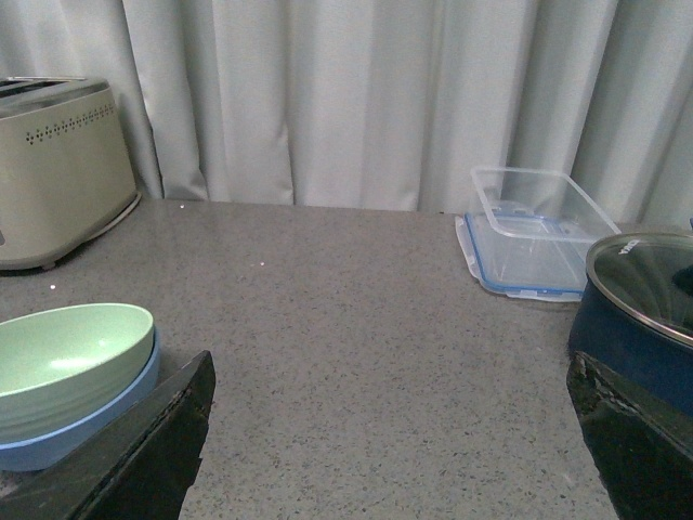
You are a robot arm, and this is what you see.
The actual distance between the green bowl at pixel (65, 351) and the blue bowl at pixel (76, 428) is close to 4.5 inches.
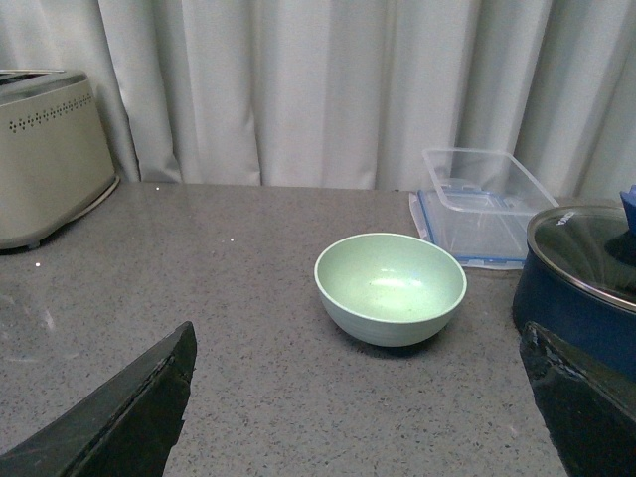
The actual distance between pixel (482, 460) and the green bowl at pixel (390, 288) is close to 7.2 inches.
